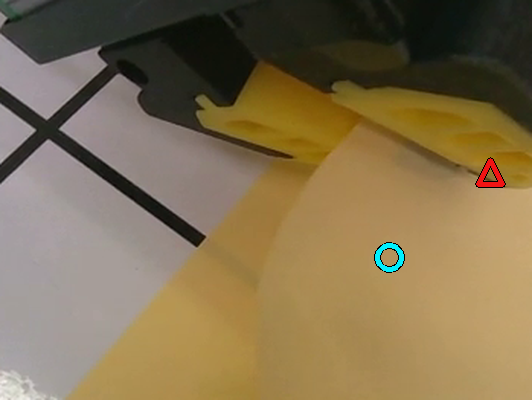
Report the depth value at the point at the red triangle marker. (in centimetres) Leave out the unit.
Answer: 10.8
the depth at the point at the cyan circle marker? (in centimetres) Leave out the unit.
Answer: 13.3
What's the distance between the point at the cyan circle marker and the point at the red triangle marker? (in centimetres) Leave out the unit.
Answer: 3.3
